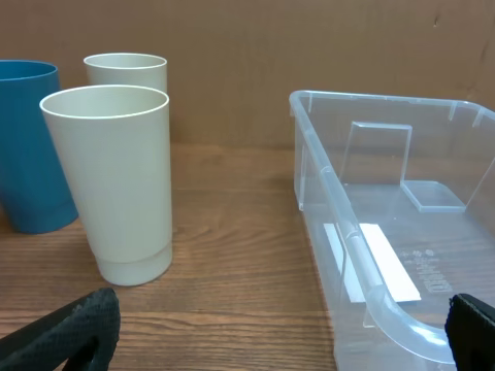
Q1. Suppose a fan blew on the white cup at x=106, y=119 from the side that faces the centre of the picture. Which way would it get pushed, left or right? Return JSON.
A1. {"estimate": "left"}

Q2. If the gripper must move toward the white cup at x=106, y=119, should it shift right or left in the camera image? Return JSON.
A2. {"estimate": "left"}

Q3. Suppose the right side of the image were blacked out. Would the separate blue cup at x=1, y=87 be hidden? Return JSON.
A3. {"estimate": "no"}

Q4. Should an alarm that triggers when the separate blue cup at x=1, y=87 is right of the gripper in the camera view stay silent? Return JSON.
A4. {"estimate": "yes"}

